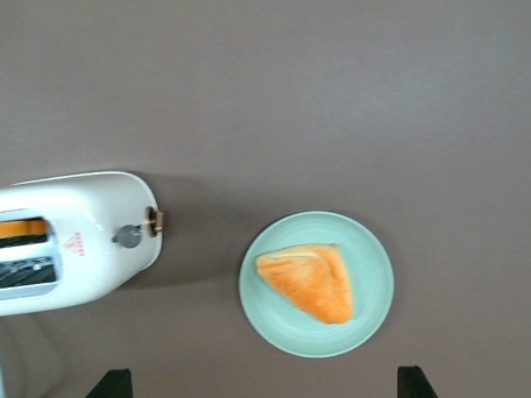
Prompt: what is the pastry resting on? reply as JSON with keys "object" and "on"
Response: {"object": "pastry", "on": "plate"}

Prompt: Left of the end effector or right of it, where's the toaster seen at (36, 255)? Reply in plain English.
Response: Going by the photo, left.

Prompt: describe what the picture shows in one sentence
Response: A top-down view of a grey-brown surface with a golden pastry on a pale green round plate, a white toaster partly in view at the left, and dark gripper tips at the bottom edge.

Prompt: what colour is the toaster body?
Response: white

